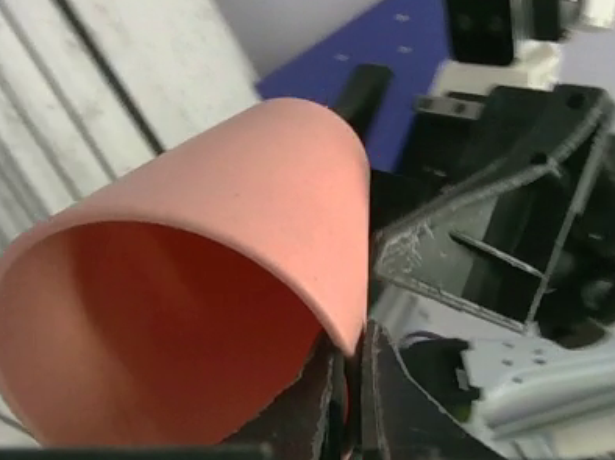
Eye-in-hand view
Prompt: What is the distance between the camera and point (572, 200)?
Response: 23 cm

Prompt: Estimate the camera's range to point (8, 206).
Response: 44 cm

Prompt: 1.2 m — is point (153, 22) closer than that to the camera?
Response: Yes

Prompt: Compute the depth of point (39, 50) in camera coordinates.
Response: 52 cm

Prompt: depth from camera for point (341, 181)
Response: 17 cm

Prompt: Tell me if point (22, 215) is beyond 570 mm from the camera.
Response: No

